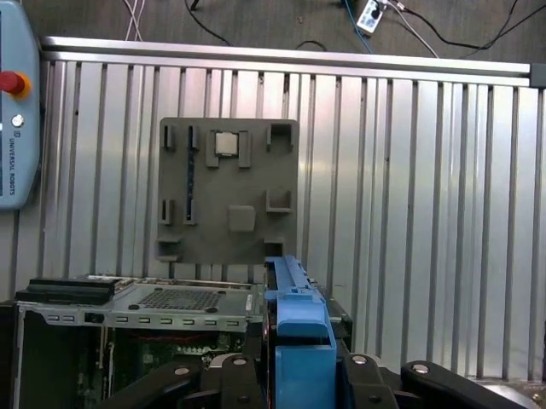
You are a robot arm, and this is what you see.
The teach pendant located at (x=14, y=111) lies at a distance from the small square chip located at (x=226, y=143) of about thirty centimetres.
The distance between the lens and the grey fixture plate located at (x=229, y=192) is fifty centimetres.
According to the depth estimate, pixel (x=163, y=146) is forty-eight centimetres from the camera.
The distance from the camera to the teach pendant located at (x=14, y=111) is forty-seven centimetres.
